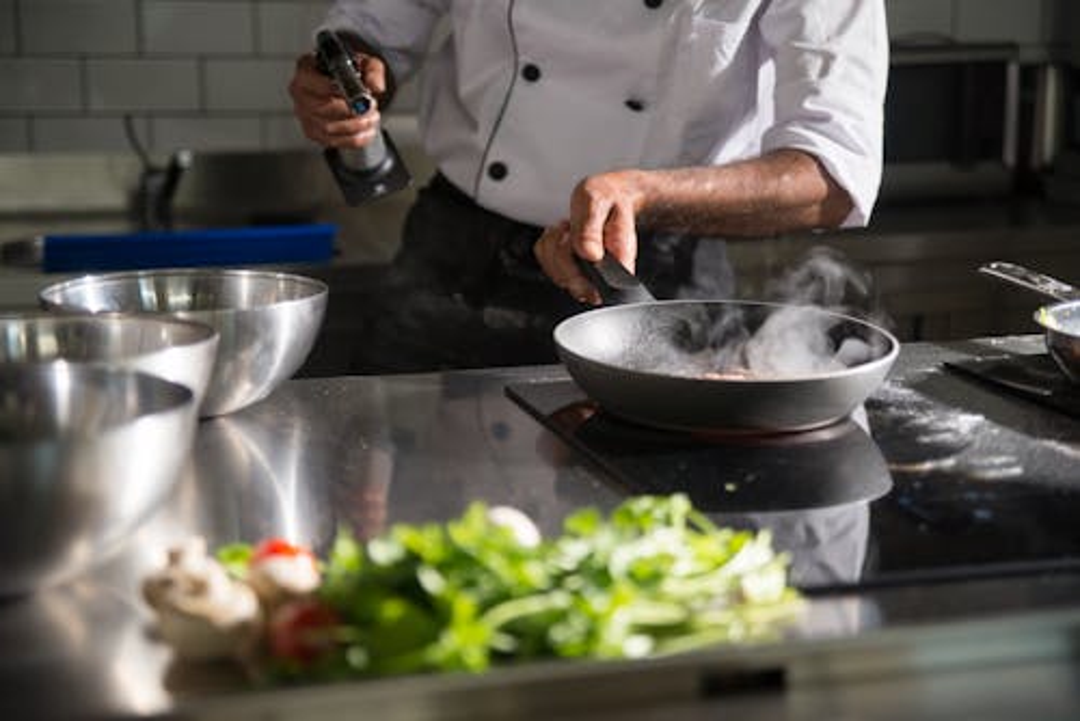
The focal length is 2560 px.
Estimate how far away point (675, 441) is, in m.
1.967
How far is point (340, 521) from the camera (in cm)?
178.6
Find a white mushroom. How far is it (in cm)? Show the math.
Pixel: (201, 605)
Edge pixels: (167, 558), (243, 655)
Size in pixels = sqrt((243 - 167)**2 + (655 - 558)**2) = 123 px
Actual size ~ 7.5 cm
Depth = focal length * actual size / size in pixels = 2560 * 7.5 / 123 = 156.1 cm
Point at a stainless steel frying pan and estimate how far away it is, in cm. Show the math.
Pixel: (690, 370)
Edge pixels: (556, 344), (880, 378)
Size in pixels = sqrt((880 - 556)**2 + (378 - 344)**2) = 326 px
Actual size ~ 25.3 cm
Depth = focal length * actual size / size in pixels = 2560 * 25.3 / 326 = 198.7 cm
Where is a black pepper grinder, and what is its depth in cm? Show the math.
Pixel: (372, 156)
Edge pixels: (329, 31), (379, 197)
Size in pixels = sqrt((379 - 329)**2 + (197 - 31)**2) = 173 px
Actual size ~ 17.0 cm
Depth = focal length * actual size / size in pixels = 2560 * 17.0 / 173 = 251.6 cm
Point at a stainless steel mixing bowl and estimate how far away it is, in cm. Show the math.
Pixel: (223, 305)
Edge pixels: (46, 288), (314, 342)
Size in pixels = sqrt((314 - 46)**2 + (342 - 288)**2) = 273 px
Actual size ~ 21.9 cm
Depth = focal length * actual size / size in pixels = 2560 * 21.9 / 273 = 205.4 cm
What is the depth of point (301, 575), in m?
1.581
